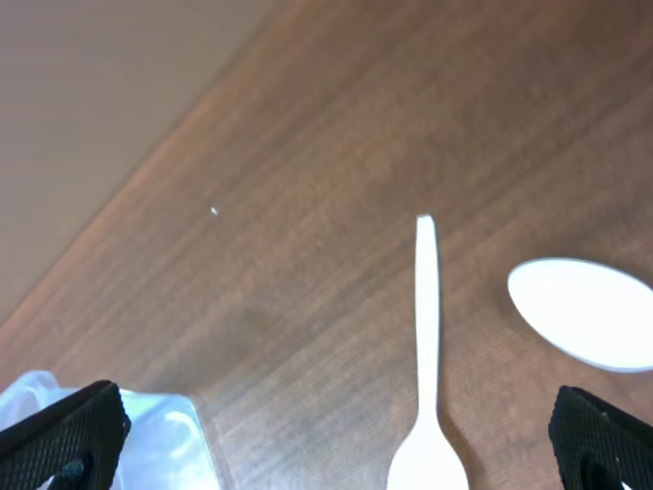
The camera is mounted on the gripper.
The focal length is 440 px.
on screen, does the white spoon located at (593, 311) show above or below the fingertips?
above
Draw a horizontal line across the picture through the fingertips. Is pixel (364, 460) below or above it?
below
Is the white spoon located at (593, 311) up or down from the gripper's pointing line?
down
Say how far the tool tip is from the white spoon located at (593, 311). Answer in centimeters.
13.8 cm
